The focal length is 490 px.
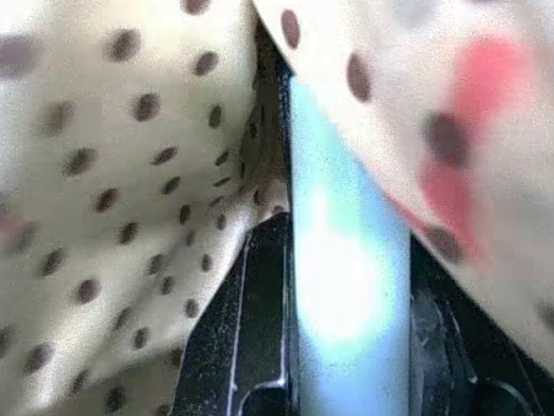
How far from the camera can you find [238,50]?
0.069 meters

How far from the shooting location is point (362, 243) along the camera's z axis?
7.1 centimetres

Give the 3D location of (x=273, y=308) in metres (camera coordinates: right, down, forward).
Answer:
(0.000, 0.014, 0.069)

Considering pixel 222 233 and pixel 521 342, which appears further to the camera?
pixel 222 233

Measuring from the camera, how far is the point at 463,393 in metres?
0.061

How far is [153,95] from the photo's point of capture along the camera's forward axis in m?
0.066

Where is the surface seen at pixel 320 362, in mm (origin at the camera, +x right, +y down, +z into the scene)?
(6, 22, 70)

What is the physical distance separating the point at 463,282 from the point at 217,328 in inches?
1.32

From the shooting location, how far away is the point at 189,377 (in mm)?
64

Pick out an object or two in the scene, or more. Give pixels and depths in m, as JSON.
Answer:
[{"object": "pale marker", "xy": [349, 293], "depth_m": 0.070}]

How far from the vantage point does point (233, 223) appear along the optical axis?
0.100 m

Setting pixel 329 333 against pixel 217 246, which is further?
pixel 217 246

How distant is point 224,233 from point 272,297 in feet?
0.103

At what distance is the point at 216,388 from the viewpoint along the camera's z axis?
0.062 m

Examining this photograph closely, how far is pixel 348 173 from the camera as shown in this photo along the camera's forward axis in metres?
0.071
